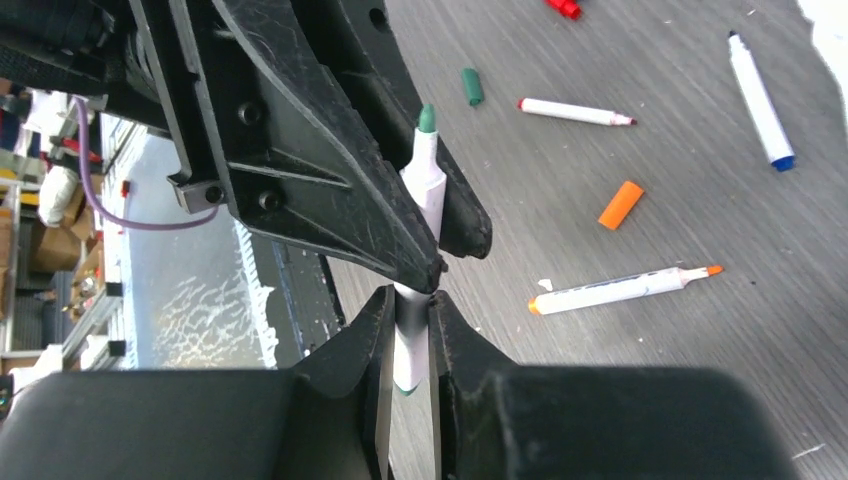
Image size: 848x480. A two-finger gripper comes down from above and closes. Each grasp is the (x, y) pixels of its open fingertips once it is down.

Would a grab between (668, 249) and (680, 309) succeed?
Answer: Yes

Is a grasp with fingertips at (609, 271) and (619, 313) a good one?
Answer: Yes

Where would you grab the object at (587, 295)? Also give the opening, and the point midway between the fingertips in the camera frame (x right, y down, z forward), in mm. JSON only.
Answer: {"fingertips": [[611, 264], [625, 319]], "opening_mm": 35, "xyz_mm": [123, 28, 265]}

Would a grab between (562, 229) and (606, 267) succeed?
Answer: No

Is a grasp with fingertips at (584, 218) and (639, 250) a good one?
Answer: No

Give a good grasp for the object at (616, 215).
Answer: [[578, 247], [669, 163]]

